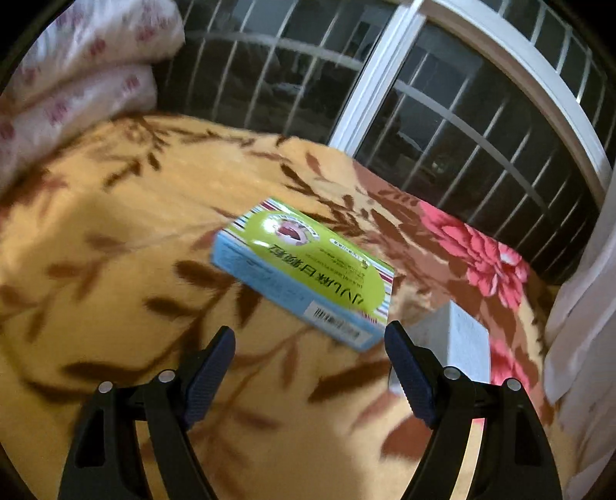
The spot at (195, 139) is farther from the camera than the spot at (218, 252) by 14 centimetres.
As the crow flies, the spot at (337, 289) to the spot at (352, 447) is 12 centimetres.
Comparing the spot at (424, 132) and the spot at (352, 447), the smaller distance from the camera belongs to the spot at (352, 447).
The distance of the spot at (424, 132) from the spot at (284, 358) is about 55 centimetres.
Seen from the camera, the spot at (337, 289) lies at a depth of 17 centimetres.
